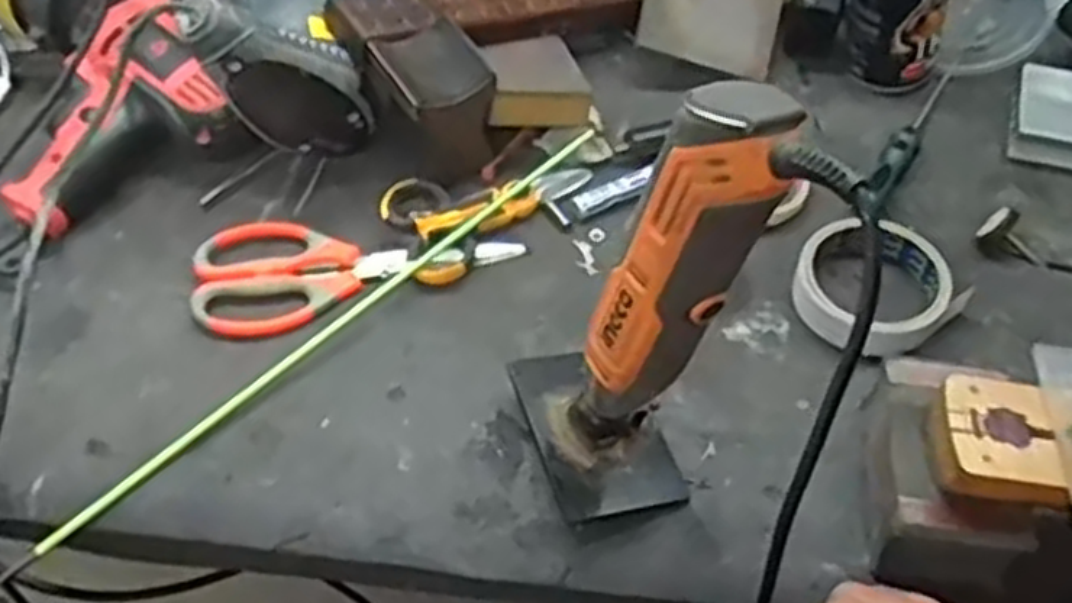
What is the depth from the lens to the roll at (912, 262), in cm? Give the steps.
Edge pixels: (790, 289), (973, 288)
Real span across the line of sight ~ 11.0 cm
Span in the image = sqrt((973 - 790)**2 + (289 - 288)**2) = 183 px
Focal length ~ 1030 px
Depth = focal length * real span / span in the image = 1030 * 11.0 / 183 = 61.9 cm
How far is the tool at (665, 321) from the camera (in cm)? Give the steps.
Edge pixels: (794, 99), (566, 522)
Real span across the line of sight ~ 22.5 cm
Span in the image = sqrt((794 - 566)**2 + (522 - 99)**2) = 481 px
Depth = focal length * real span / span in the image = 1030 * 22.5 / 481 = 48.2 cm
